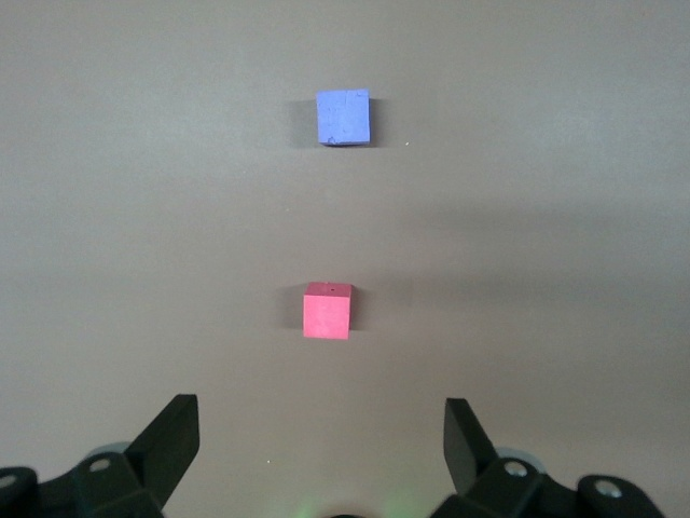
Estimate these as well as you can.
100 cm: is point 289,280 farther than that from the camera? No.
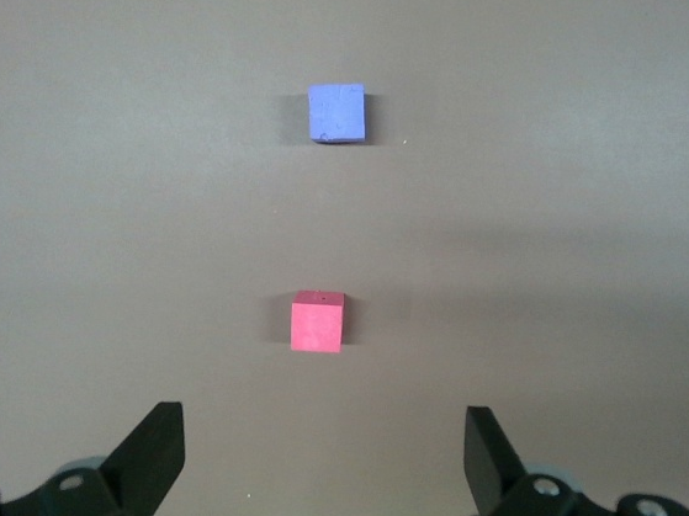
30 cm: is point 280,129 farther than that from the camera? Yes.
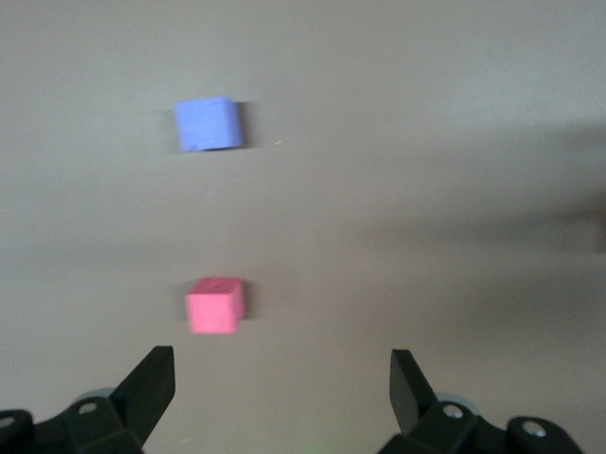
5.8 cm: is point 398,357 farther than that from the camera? Yes.
